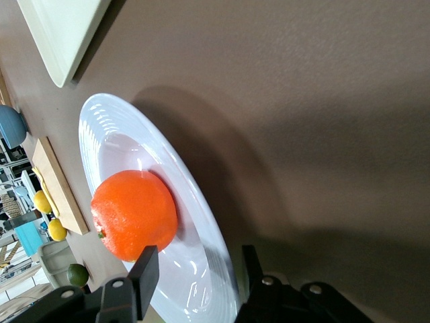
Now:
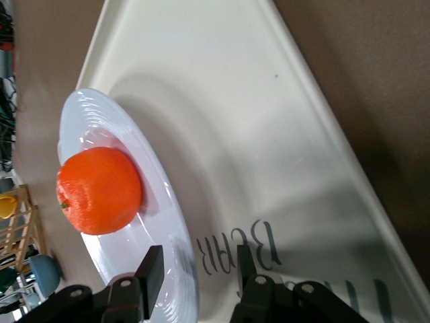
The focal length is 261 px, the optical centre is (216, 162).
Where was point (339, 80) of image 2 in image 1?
out of view
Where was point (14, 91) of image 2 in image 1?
out of view
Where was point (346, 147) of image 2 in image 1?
out of view
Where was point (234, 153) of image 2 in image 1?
out of view
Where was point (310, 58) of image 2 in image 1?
out of view
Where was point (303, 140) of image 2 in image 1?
out of view
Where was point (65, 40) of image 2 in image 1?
out of view
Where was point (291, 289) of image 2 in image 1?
on the gripper
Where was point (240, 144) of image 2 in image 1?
out of view
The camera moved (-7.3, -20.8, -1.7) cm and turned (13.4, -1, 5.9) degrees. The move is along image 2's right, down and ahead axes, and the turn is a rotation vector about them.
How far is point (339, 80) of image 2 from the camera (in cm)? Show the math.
In image 1: out of view, so can't triangulate
Depth by eye ≈ 10.4 cm
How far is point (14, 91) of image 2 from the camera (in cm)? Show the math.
In image 1: out of view, so can't triangulate
Depth by eye ≈ 56.8 cm
